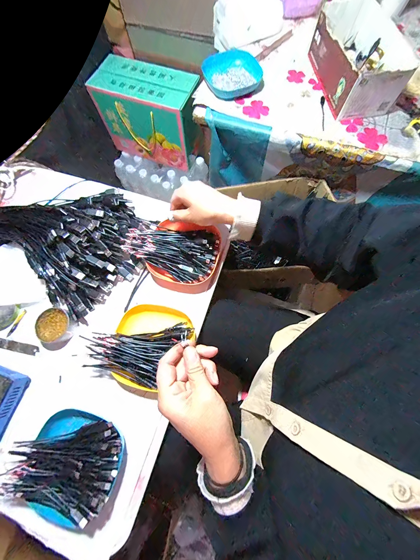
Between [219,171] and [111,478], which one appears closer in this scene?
[111,478]

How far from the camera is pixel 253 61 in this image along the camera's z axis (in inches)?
21.20

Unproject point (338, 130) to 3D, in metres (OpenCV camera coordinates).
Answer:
(0.305, -0.354, 0.516)

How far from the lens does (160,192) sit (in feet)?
2.956

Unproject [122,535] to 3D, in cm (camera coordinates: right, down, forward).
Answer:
(-13.1, 38.4, 32.6)

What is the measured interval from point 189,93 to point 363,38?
17.95 inches

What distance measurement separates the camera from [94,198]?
17.19 inches

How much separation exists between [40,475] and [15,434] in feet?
0.243

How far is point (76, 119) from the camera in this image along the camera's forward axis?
783 mm

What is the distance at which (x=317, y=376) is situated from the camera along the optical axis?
236 millimetres

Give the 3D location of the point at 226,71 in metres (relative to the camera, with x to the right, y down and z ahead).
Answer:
(0.042, -0.532, 0.553)

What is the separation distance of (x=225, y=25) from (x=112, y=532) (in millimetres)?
1051

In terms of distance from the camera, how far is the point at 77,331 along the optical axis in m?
0.419

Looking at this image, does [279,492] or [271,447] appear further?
[271,447]

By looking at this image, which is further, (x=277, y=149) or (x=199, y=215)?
(x=277, y=149)

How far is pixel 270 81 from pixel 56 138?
74.1 cm

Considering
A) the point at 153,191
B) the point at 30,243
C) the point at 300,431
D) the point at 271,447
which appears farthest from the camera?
the point at 153,191

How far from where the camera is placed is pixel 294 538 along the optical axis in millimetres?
236

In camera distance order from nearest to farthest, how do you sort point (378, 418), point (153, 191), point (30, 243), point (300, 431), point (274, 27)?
1. point (378, 418)
2. point (300, 431)
3. point (30, 243)
4. point (274, 27)
5. point (153, 191)

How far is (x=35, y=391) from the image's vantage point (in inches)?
15.05

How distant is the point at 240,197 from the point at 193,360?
0.260 meters

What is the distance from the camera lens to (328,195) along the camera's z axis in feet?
2.042

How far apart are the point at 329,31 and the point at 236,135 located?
28.5 cm
